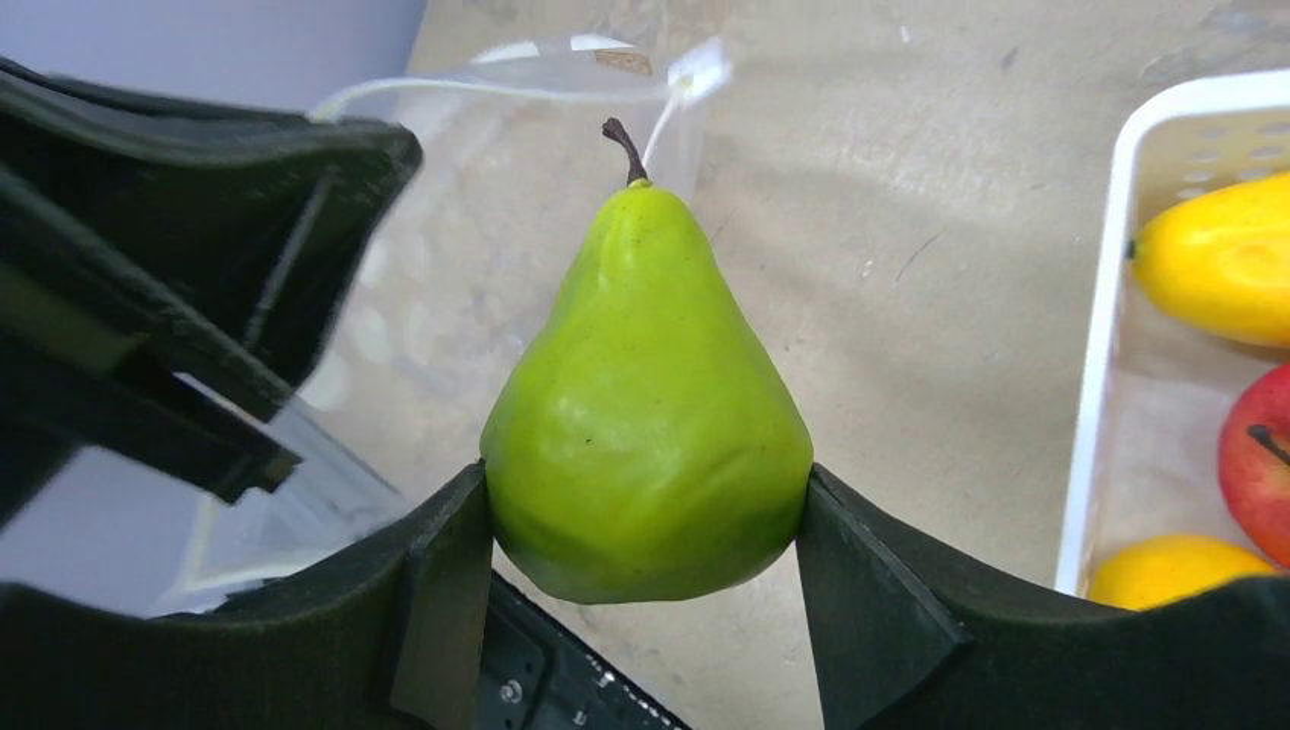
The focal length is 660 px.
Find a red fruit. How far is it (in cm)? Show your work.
Pixel: (1255, 426)
Edges: (1253, 382), (1253, 543)
Size in the image = 543 − 382 = 161 px
True size ≈ 5.2 cm
Depth = focal length × true size / size in the image = 660 × 5.2 / 161 = 21.3 cm
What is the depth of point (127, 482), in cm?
54.9
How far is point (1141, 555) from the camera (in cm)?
22.4
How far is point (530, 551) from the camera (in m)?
0.121
